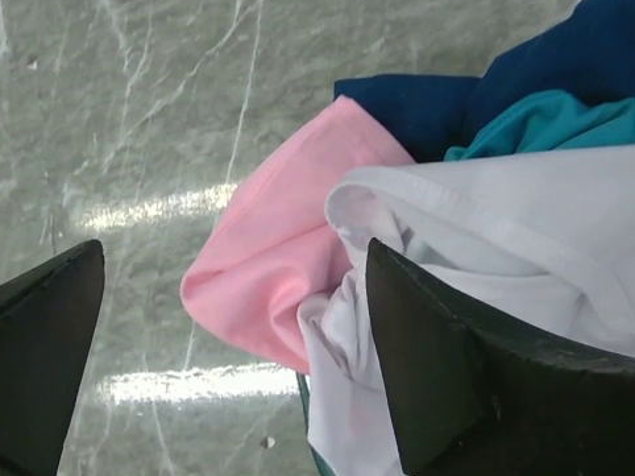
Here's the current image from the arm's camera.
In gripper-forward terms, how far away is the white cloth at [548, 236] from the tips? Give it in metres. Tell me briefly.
Still 0.051m.
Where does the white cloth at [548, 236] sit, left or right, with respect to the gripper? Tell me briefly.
Right, that's it.
